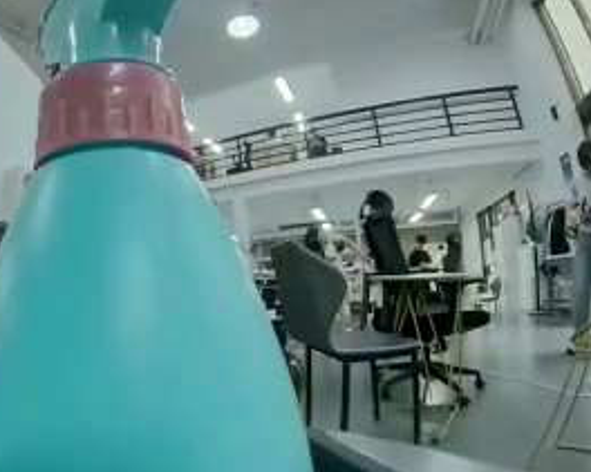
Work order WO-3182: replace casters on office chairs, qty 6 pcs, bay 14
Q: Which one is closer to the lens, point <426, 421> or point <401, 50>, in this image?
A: point <426, 421>
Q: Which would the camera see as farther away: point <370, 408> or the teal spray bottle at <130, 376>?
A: point <370, 408>
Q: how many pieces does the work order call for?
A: 6 pcs
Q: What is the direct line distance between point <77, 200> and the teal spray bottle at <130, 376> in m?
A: 0.04
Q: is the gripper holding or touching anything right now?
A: I can't see any gripper fingers in view, so I can't tell if it's touching the bottle up close.
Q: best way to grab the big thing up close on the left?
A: Around the neck, gently, keeping it upright
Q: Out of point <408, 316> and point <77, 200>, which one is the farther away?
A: point <408, 316>
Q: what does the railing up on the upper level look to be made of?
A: It looks like dark painted metal.
